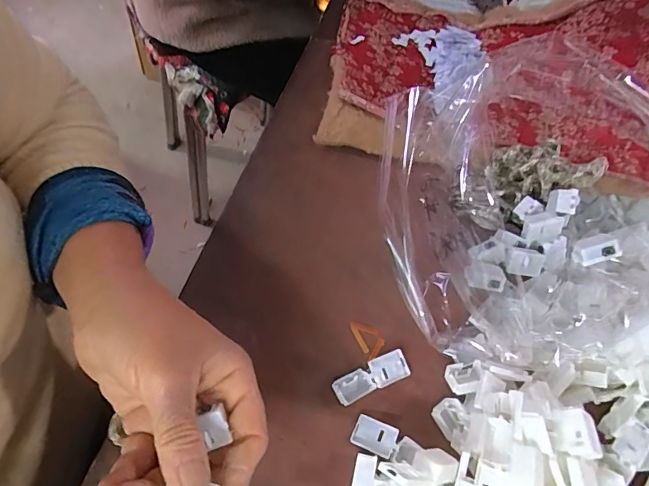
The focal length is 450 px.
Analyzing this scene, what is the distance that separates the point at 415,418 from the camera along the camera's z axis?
12.39 inches

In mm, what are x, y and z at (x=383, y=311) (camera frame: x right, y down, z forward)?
(45, 52, 351)

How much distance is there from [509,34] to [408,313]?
0.351m

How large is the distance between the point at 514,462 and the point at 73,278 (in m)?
0.269

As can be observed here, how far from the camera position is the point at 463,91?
1.034 feet

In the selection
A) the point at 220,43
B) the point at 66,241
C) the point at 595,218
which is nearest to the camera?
the point at 66,241

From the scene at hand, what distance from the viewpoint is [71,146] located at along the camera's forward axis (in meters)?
0.314

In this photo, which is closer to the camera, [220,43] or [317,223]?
[317,223]

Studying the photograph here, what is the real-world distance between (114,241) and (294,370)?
0.489ft

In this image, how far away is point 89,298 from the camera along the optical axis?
9.24 inches

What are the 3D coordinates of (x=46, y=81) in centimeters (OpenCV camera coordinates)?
(-19.1, -11.1, 30.2)

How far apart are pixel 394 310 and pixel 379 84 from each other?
0.242 metres

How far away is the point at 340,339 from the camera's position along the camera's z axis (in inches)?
13.23

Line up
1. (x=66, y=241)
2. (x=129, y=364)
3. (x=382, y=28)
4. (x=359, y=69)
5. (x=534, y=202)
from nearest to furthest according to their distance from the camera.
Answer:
(x=129, y=364) → (x=66, y=241) → (x=534, y=202) → (x=359, y=69) → (x=382, y=28)

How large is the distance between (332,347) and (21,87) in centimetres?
27.0

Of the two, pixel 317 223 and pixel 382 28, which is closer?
pixel 317 223

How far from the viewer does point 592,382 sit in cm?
31.9

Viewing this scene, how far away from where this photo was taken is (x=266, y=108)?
1.365 m

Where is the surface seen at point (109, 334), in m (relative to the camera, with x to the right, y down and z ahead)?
(-0.107, 0.045, 0.220)

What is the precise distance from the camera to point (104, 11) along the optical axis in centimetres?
159.1

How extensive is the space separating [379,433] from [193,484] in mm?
143

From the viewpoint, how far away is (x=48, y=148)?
0.307 m

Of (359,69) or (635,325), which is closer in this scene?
(635,325)
